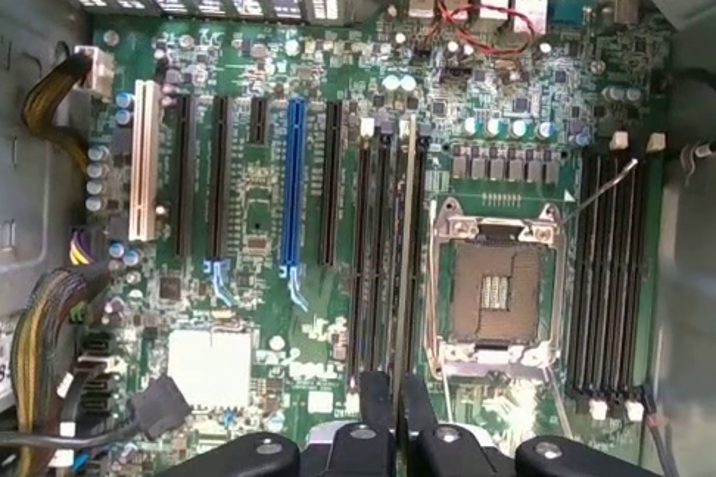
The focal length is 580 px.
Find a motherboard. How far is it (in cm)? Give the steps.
Location: (323, 203)
Opposite edges: (107, 253), (657, 228)
Size in pixels = sqrt((657 - 107)^2 + (253 - 228)^2) = 551 px
Real size: about 30.6 cm
Depth = focal length * real size / size in pixels = 580 * 30.6 / 551 = 32.2 cm
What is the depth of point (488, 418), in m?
0.325
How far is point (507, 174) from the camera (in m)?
0.318
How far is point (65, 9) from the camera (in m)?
0.296
